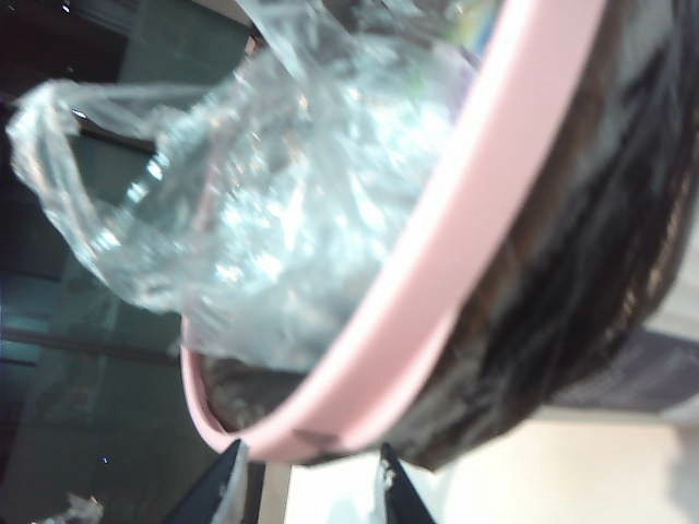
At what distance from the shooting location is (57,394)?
225.1cm

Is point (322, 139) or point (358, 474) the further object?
point (358, 474)

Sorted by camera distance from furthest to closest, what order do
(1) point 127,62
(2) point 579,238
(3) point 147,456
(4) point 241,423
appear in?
(1) point 127,62, (3) point 147,456, (4) point 241,423, (2) point 579,238

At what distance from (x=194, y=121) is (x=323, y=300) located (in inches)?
5.71

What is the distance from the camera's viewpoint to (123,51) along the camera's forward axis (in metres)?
2.745

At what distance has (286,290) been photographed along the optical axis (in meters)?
0.134

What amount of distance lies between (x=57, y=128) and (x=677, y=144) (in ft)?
0.655

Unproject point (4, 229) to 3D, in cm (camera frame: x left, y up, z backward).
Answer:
(167.3, 14.6, -237.6)

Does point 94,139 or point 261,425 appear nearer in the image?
point 261,425

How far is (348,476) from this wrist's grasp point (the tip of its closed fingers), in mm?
521

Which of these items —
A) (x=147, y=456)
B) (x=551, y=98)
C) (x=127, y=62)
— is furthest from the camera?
(x=127, y=62)

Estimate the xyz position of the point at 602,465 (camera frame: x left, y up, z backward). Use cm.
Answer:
(-15.7, -13.1, -31.9)

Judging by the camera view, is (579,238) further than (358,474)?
No

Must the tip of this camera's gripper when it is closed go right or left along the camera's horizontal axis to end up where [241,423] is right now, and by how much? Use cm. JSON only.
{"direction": "left", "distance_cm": 2.7}

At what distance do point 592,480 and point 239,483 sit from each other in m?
0.305

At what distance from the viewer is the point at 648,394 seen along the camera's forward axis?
17.6cm

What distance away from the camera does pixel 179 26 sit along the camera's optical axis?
9.491 ft

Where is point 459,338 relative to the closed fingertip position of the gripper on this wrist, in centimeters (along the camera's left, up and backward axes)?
(-2.8, 2.2, 0.3)

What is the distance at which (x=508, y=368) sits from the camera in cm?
12.0

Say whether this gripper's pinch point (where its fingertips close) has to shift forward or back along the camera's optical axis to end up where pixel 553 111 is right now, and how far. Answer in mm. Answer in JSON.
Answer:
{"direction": "back", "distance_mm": 18}

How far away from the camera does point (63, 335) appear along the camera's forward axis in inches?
90.41

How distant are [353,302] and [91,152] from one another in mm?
2765

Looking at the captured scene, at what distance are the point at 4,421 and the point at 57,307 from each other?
52.8cm

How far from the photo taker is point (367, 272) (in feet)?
0.419

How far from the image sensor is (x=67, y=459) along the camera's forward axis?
2222 millimetres

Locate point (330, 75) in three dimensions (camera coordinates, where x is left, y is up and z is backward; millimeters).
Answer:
(7, 54, -147)

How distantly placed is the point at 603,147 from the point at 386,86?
0.075 meters
